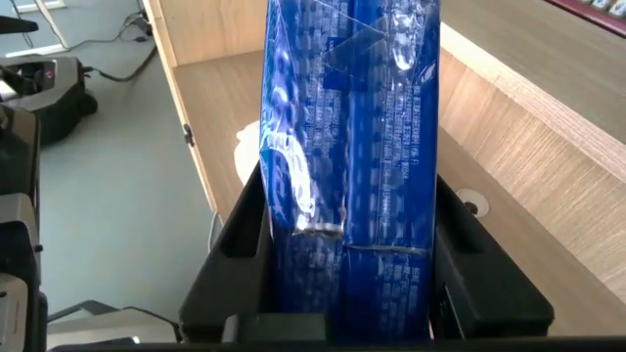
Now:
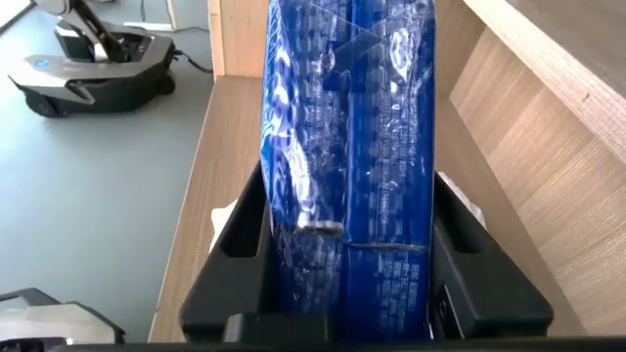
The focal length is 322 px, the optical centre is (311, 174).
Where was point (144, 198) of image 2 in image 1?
[117, 209]
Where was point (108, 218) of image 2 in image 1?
[90, 238]
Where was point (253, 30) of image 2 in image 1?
[192, 24]
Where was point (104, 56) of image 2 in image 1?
[11, 92]
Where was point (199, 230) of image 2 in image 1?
[218, 167]
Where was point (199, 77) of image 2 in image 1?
[117, 88]
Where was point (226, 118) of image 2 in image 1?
[197, 96]
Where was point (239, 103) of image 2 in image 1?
[200, 83]
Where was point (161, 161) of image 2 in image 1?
[118, 174]
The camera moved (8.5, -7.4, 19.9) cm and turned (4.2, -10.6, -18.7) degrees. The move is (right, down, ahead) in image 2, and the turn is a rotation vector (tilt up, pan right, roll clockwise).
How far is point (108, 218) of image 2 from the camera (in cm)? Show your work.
In image 1: (90, 238)
Lens distortion: small
Corrected for the turn = (90, 238) rotated by (-4.2, 10.6, 18.7) degrees = (155, 196)
Disparity in x = 155 - 108 = 47 px
Pixels from centre = 155 - 311 = -156 px
Depth = (focal length × move right - pixels from centre × move ahead) / disparity = (322 × 8.5 - (-156) × 19.9) / 47 = (2737 - (-3104.4)) / 47 = 5841.4 / 47 = 124.3 cm
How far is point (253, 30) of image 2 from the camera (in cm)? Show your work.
In image 1: (192, 24)
Lens distortion: small
Corrected for the turn = (192, 24) rotated by (-4.2, 10.6, 18.7) degrees = (304, 38)
Disparity in x = 304 - 253 = 51 px
Pixels from centre = 304 - 311 = -7 px
Depth = (focal length × move right - pixels from centre × move ahead) / disparity = (322 × 8.5 - (-7) × 19.9) / 51 = (2737 - (-139.3)) / 51 = 2876.3 / 51 = 56.4 cm
